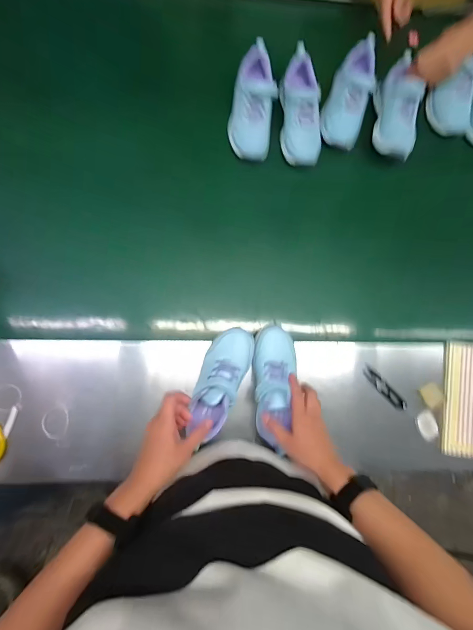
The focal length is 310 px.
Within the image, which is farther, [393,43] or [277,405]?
[393,43]

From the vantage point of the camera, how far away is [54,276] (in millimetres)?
651

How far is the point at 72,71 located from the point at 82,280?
0.40 m

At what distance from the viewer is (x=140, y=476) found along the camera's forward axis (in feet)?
1.30

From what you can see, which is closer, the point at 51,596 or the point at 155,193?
the point at 51,596

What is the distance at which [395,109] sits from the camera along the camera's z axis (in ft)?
2.04

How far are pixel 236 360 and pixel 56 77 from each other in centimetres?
60.8

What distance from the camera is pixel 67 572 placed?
12.76 inches

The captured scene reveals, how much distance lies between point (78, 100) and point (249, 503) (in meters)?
0.76

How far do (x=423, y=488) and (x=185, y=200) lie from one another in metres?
1.50

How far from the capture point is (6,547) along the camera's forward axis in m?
1.18

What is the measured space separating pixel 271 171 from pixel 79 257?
52.2cm

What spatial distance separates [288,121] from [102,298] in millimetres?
562

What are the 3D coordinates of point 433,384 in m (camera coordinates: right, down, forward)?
(0.395, 0.138, 0.630)

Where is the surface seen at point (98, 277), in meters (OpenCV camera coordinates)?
(-0.319, -0.086, 0.726)

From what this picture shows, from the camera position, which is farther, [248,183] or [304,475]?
[248,183]

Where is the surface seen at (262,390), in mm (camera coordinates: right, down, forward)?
(43, 127, 526)

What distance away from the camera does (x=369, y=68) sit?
65.4 centimetres

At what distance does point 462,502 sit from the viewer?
4.358ft

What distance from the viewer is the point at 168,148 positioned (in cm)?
77.0

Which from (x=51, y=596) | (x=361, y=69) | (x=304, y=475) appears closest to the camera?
(x=51, y=596)

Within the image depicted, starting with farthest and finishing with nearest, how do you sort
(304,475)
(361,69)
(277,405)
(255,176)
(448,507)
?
1. (448,507)
2. (255,176)
3. (361,69)
4. (277,405)
5. (304,475)

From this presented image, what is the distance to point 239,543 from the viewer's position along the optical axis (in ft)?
1.11
